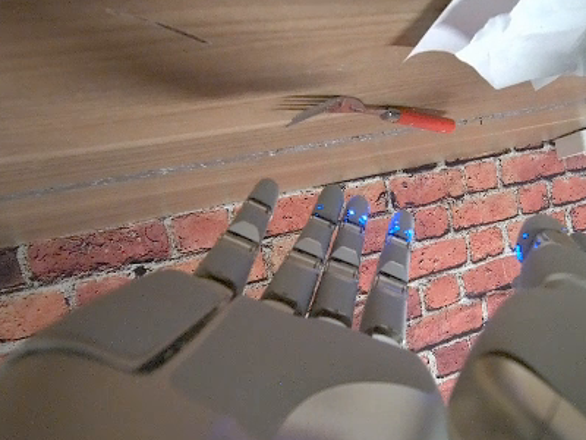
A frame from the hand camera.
Of the two, the spot at [49, 170] and the spot at [139, 52], the farther is the spot at [49, 170].
The range from the camera to the spot at [498, 12] is 150 mm.
The distance from the camera to the spot at [447, 244] is 642 mm.
The spot at [112, 260] sits 583 mm from the camera.
